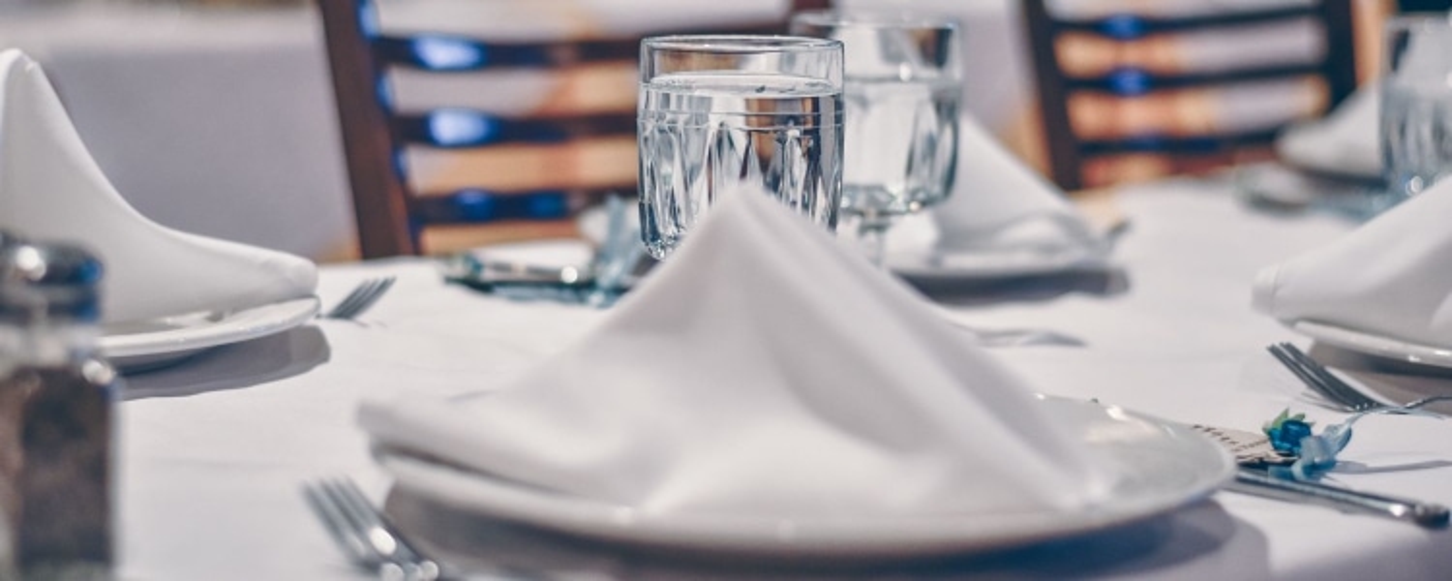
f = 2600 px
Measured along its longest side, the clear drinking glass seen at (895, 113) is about 0.13m.
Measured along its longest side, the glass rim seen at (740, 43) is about 0.09m.
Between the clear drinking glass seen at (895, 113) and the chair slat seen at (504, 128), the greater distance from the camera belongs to the chair slat.
